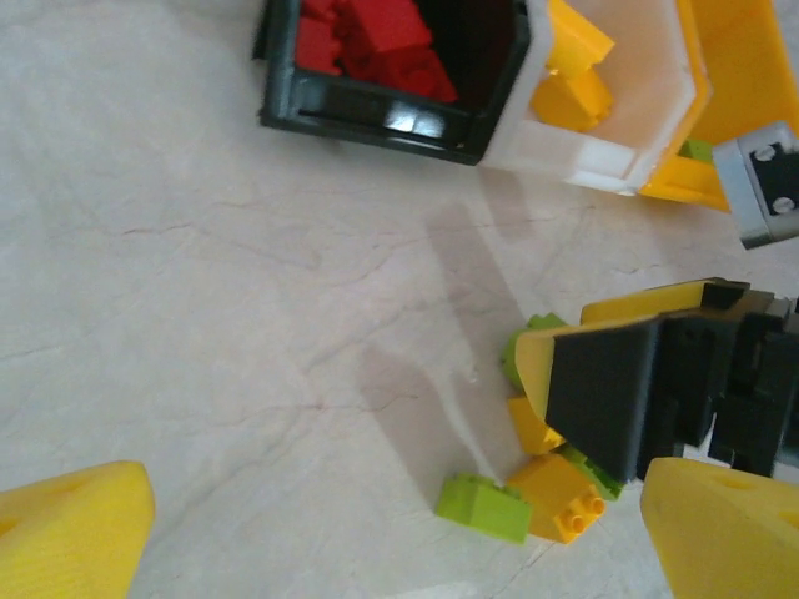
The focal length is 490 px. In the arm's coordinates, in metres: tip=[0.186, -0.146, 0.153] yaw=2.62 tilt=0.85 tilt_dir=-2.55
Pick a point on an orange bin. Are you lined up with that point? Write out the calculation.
Orange bin: pixel (739, 75)
Spot straight below the gripper: (251, 465)
Gap right in the image ≈ 0.330 m
Gap up in the image ≈ 0.275 m
Image right, in the arm's axes = (cos(yaw), sin(yaw)) = (cos(2.62), sin(2.62)) = (-0.867, 0.498)
Image up, in the arm's axes = (-sin(yaw), cos(yaw)) = (-0.498, -0.867)
Move = gap right * image right + gap up * image up = 0.330 * (-0.867, 0.498) + 0.275 * (-0.498, -0.867) = (-0.423, -0.074) m
Target = tip + move = (0.186, -0.146) + (-0.423, -0.074) = (-0.237, -0.220) m
Distance to move = sqrt((-0.423)^2 + (-0.074)^2) = 0.429 m
Lined up (within 0.02 m)? 0.429 >= 0.02, so no
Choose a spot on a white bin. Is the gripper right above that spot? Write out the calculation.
White bin: pixel (562, 152)
Spot straight below the gripper: (251, 465)
Gap right in the image ≈ 0.155 m
Gap up in the image ≈ 0.170 m
Image right, in the arm's axes = (cos(yaw), sin(yaw)) = (cos(2.62), sin(2.62)) = (-0.867, 0.498)
Image up, in the arm's axes = (-sin(yaw), cos(yaw)) = (-0.498, -0.867)
Move = gap right * image right + gap up * image up = 0.155 * (-0.867, 0.498) + 0.170 * (-0.498, -0.867) = (-0.219, -0.070) m
Target = tip + move = (0.186, -0.146) + (-0.219, -0.070) = (-0.033, -0.216) m
Distance to move = sqrt((-0.219)^2 + (-0.070)^2) = 0.230 m
Lined up (within 0.02 m)? 0.230 >= 0.02, so no
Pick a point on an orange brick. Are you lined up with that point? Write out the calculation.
Orange brick: pixel (557, 496)
Spot straight below the gripper: (251, 465)
Gap right in the image ≈ 0.146 m
Gap up in the image ≈ -0.017 m
Image right, in the arm's axes = (cos(yaw), sin(yaw)) = (cos(2.62), sin(2.62)) = (-0.867, 0.498)
Image up, in the arm's axes = (-sin(yaw), cos(yaw)) = (-0.498, -0.867)
Move = gap right * image right + gap up * image up = 0.146 * (-0.867, 0.498) + (-0.017) * (-0.498, -0.867) = (-0.118, 0.087) m
Target = tip + move = (0.186, -0.146) + (-0.118, 0.087) = (0.068, -0.059) m
Distance to move = sqrt((-0.118)^2 + 0.087^2) = 0.147 m
Lined up (within 0.02 m)? 0.147 >= 0.02, so no
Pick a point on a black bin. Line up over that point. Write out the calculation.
Black bin: pixel (362, 119)
Spot straight below the gripper: (251, 465)
Gap right in the image ≈ 0.033 m
Gap up in the image ≈ 0.160 m
Image right, in the arm's axes = (cos(yaw), sin(yaw)) = (cos(2.62), sin(2.62)) = (-0.867, 0.498)
Image up, in the arm's axes = (-sin(yaw), cos(yaw)) = (-0.498, -0.867)
Move = gap right * image right + gap up * image up = 0.033 * (-0.867, 0.498) + 0.160 * (-0.498, -0.867) = (-0.108, -0.122) m
Target = tip + move = (0.186, -0.146) + (-0.108, -0.122) = (0.078, -0.268) m
Distance to move = sqrt((-0.108)^2 + (-0.122)^2) = 0.163 m
Already lined up (within 0.02 m)? 0.163 >= 0.02, so no
